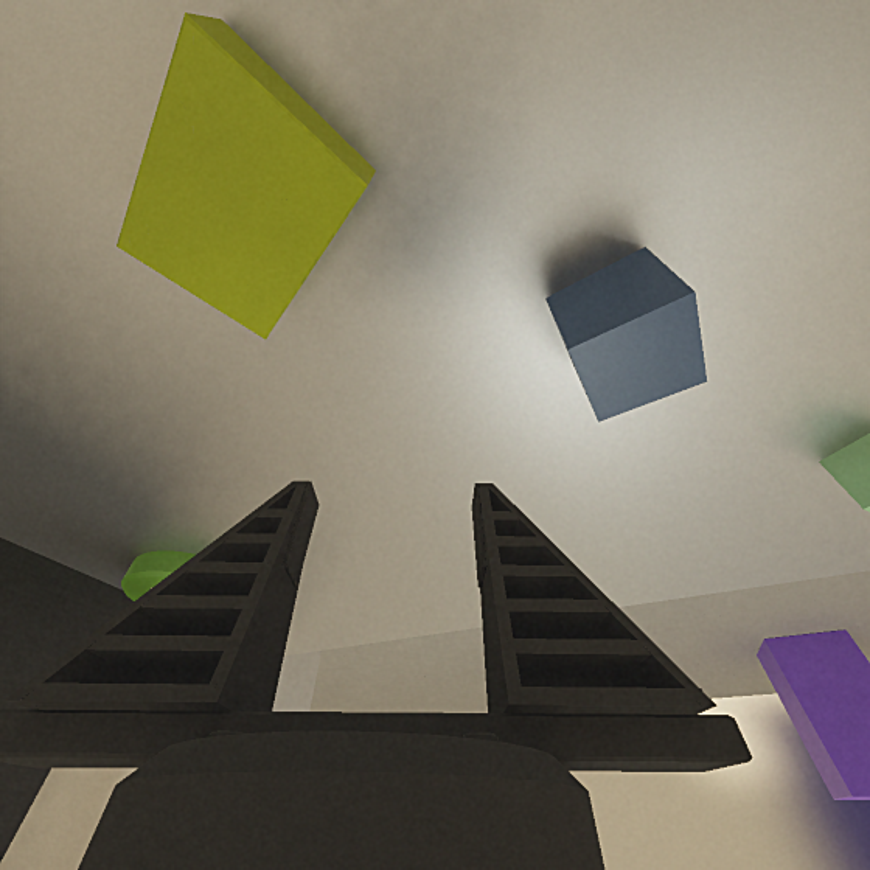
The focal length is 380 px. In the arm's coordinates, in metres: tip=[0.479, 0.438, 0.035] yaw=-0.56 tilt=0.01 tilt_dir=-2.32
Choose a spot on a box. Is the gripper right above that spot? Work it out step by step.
Box: at (238, 180)
Where the gripper would land: (411, 329)
Offset right in the picture ≈ -0.046 m
Offset up in the picture ≈ 0.058 m
Picture right, in the arm's axes = (cos(yaw), sin(yaw)) = (cos(-0.56), sin(-0.56)) = (0.847, -0.531)
Picture up, in the arm's axes = (-sin(yaw), cos(yaw)) = (0.531, 0.847)
Move = offset right * picture right + offset up * picture up = -0.046 * (0.847, -0.531) + 0.058 * (0.531, 0.847) = (-0.008, 0.074) m
Target = tip + move = (0.479, 0.438) + (-0.008, 0.074) = (0.471, 0.512) m
Length of the move = sqrt((-0.008)^2 + 0.074^2) = 0.074 m
Lined up (within 0.02 m)? 0.074 >= 0.02, so no
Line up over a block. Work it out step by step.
Block: at (631, 333)
Where the gripper would land: (411, 329)
Offset right in the picture ≈ 0.075 m
Offset up in the picture ≈ 0.021 m
Picture right, in the arm's axes = (cos(yaw), sin(yaw)) = (cos(-0.56), sin(-0.56)) = (0.847, -0.531)
Picture up, in the arm's axes = (-sin(yaw), cos(yaw)) = (0.531, 0.847)
Move = offset right * picture right + offset up * picture up = 0.075 * (0.847, -0.531) + 0.021 * (0.531, 0.847) = (0.075, -0.022) m
Target = tip + move = (0.479, 0.438) + (0.075, -0.022) = (0.554, 0.416) m
Length of the move = sqrt(0.075^2 + (-0.022)^2) = 0.078 m
Lined up already (within 0.02 m)? 0.078 >= 0.02, so no
